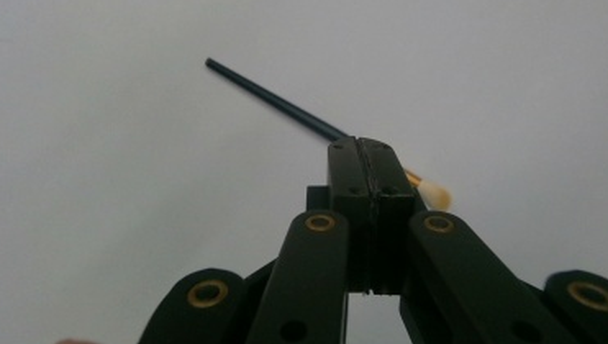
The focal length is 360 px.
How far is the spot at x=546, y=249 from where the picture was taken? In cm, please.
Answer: Approx. 18.7 cm.
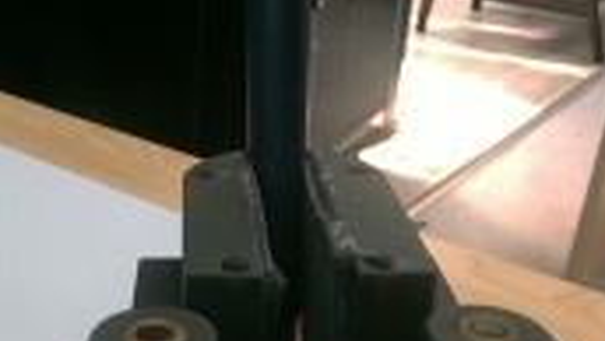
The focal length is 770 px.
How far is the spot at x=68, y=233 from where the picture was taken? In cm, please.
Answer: Approx. 39.9 cm.
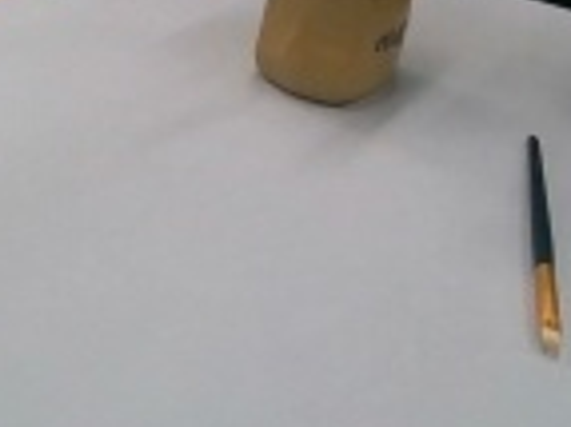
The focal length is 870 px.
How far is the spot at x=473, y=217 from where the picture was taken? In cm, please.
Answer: Approx. 37.9 cm.
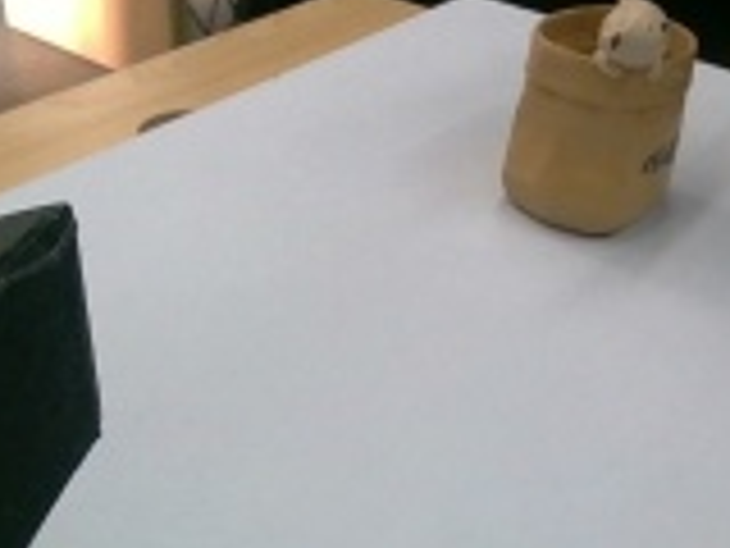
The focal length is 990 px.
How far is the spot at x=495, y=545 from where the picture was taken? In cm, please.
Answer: Approx. 28.6 cm.
